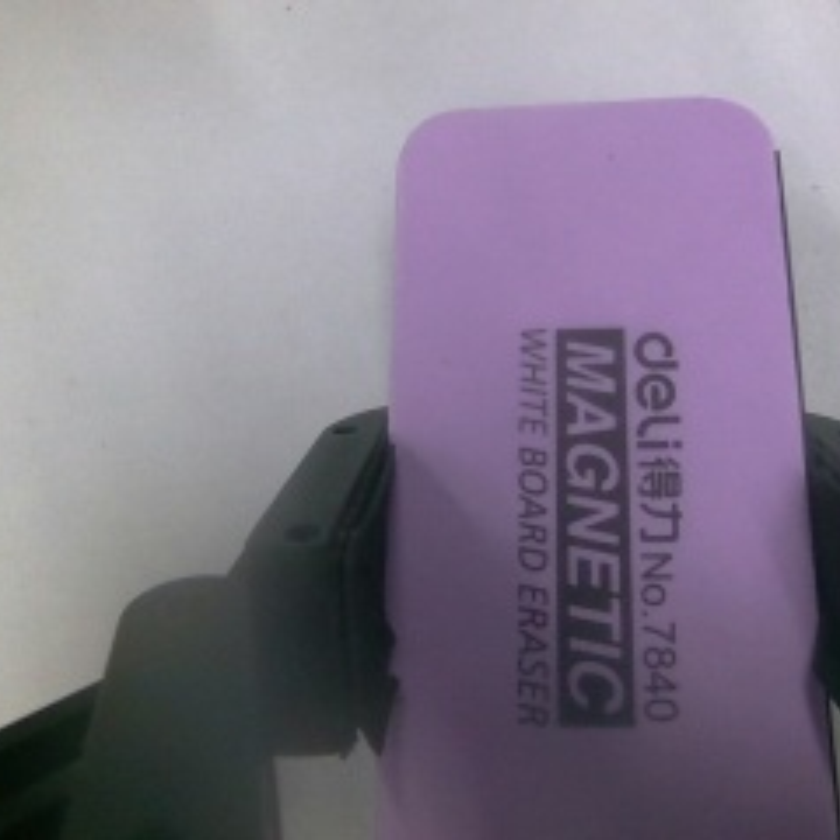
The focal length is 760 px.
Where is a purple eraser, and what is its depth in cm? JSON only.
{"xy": [610, 708], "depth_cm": 7.2}
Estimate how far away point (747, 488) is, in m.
0.076
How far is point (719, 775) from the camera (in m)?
0.070
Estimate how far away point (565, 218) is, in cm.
8.5
